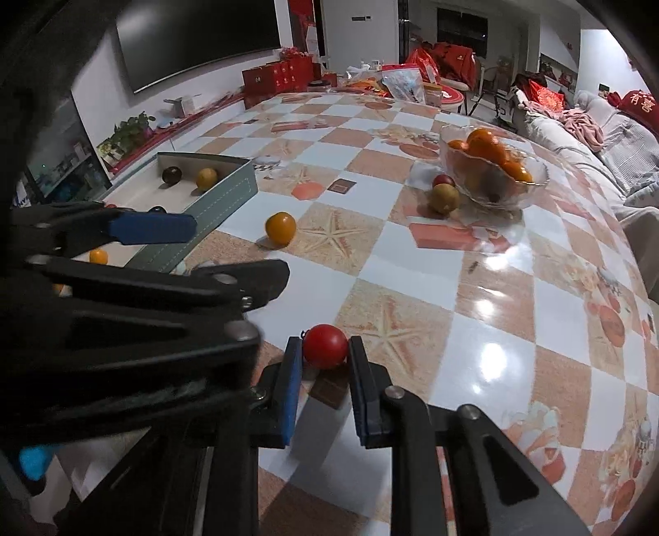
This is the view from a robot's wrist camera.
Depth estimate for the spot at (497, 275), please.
I'd estimate 15.4 centimeters.
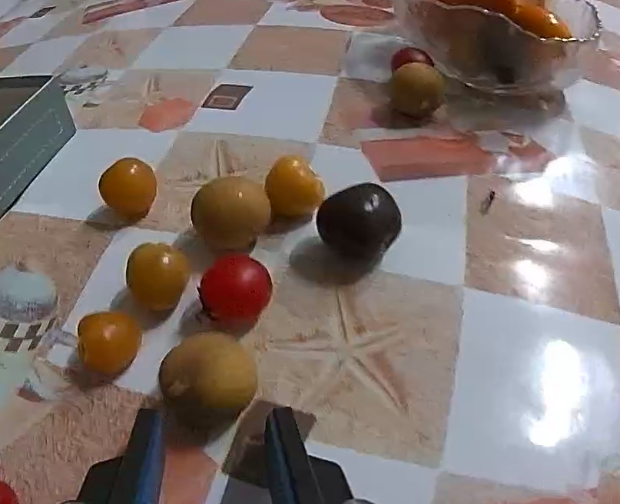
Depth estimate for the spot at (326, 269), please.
I'd estimate 16.1 centimeters.
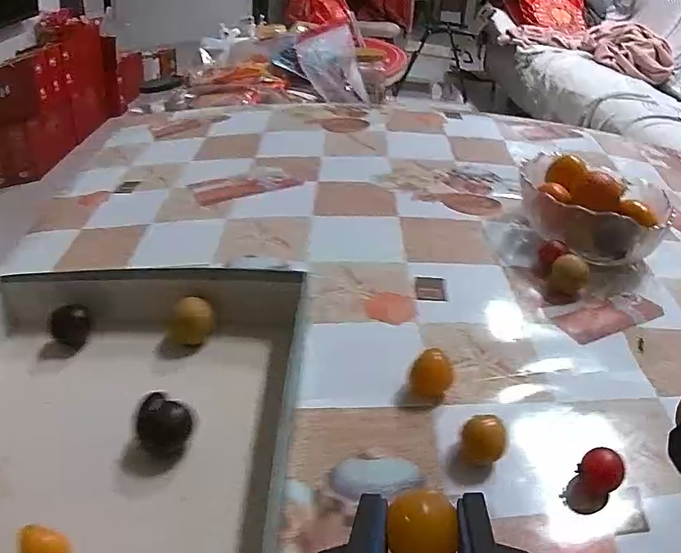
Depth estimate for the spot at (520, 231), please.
I'd estimate 38.1 centimeters.
